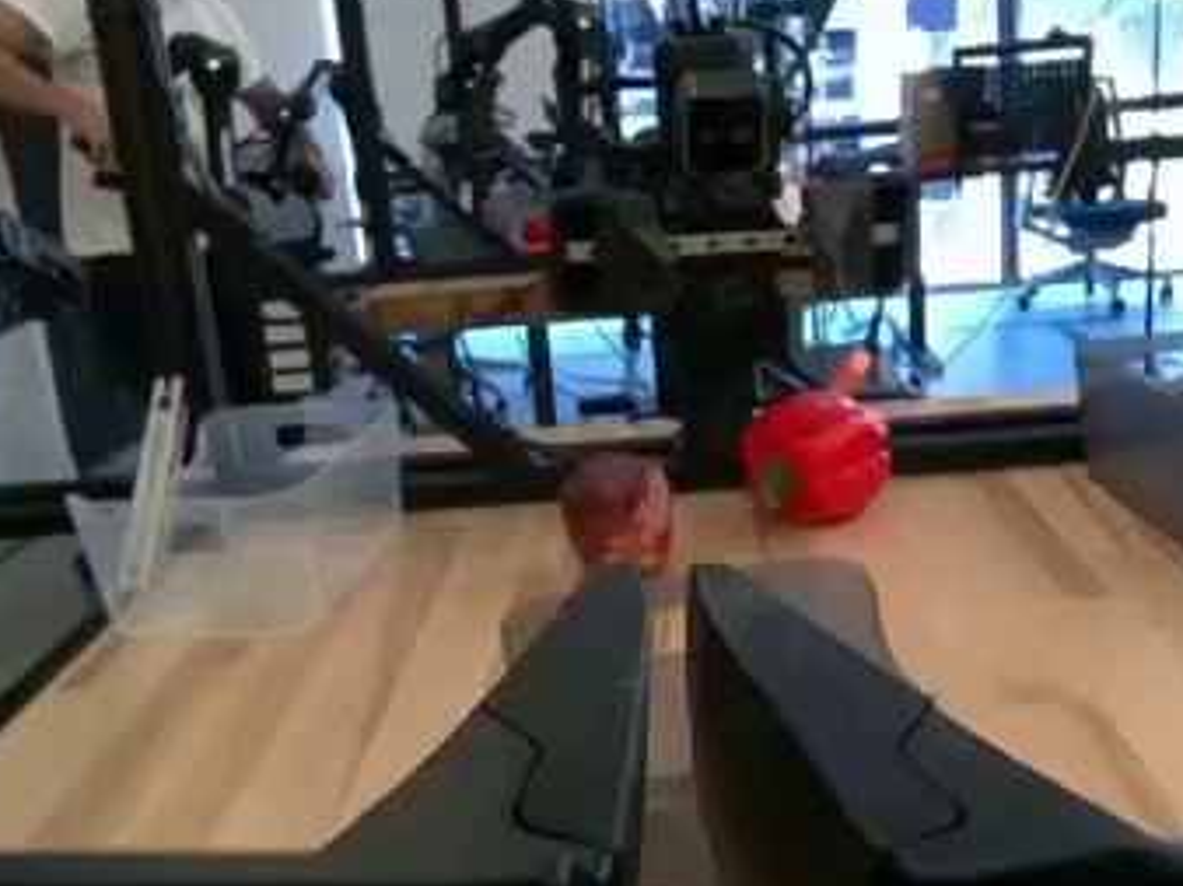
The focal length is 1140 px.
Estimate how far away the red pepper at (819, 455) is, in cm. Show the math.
Physical size ~ 9.1 cm
Edge pixels: (750, 490), (884, 423)
Size in pixels = sqrt((884 - 750)**2 + (490 - 423)**2) = 150 px
Depth = focal length * physical size / size in pixels = 1140 * 9.1 / 150 = 69.2 cm
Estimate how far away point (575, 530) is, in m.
0.666
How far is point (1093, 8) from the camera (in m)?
4.204
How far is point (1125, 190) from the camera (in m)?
4.059
